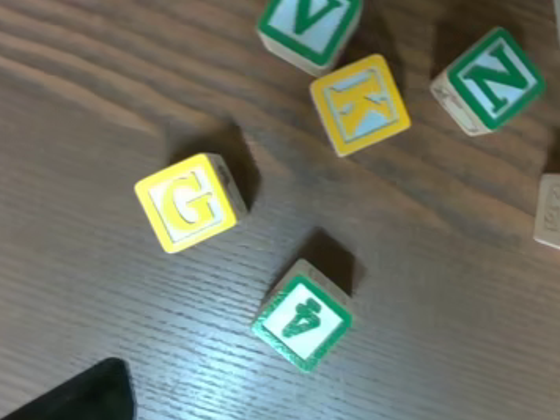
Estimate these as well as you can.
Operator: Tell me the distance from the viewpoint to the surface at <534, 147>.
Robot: About 8.4 inches
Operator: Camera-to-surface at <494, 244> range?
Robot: About 8.6 inches
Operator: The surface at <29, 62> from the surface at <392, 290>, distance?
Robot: About 7.3 inches
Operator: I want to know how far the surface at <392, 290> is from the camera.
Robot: About 8.9 inches
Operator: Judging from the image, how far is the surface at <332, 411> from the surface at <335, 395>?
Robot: About 0.3 inches
